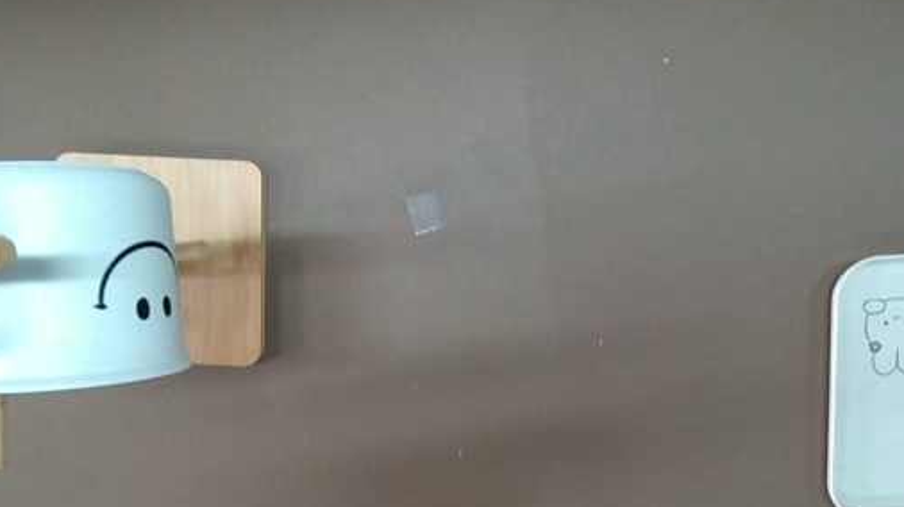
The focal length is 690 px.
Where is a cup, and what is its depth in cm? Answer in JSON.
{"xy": [83, 311], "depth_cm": 26.4}
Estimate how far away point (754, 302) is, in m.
0.55
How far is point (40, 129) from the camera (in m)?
0.53
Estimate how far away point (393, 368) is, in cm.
55.9
